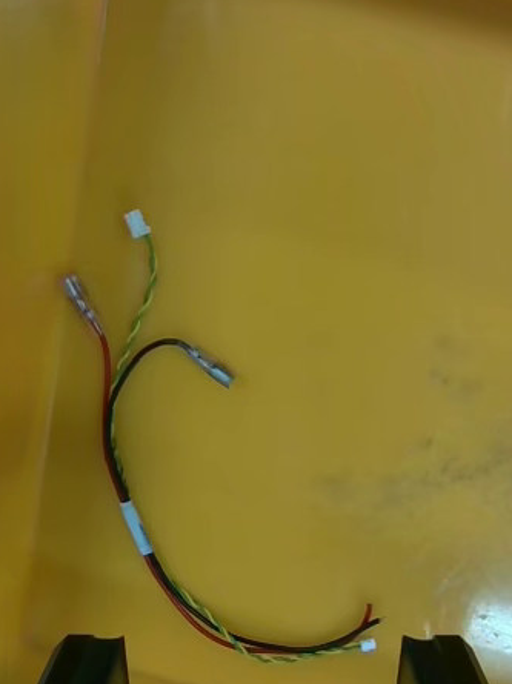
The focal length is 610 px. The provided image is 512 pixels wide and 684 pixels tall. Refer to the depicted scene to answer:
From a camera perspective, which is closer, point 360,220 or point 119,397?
point 360,220

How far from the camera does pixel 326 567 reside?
0.729 ft

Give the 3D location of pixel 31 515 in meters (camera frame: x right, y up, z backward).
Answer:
(-0.085, -0.066, -0.229)

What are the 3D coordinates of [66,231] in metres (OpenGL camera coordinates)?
(-0.061, 0.036, -0.198)

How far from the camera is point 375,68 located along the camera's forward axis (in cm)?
17.6

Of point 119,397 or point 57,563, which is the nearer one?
point 119,397

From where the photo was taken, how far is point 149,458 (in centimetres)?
21.8

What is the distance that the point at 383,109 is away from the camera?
0.179 m

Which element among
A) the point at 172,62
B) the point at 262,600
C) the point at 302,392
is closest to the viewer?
the point at 172,62

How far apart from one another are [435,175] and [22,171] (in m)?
0.118

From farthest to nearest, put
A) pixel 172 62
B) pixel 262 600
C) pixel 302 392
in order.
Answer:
pixel 262 600 → pixel 302 392 → pixel 172 62

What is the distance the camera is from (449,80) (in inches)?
6.88

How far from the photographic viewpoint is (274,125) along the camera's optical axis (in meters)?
0.184

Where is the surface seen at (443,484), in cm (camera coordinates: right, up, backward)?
(6.5, -5.0, -20.8)

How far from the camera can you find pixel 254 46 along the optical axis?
179 millimetres

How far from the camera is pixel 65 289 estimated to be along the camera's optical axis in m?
0.203

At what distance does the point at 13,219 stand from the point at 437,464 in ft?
0.507

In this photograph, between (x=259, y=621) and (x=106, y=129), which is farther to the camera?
(x=259, y=621)

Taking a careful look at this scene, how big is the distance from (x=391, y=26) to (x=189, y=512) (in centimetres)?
17.2

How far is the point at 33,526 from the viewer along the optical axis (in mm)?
231

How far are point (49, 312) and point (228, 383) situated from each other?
0.210 ft

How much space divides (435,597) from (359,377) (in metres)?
0.091
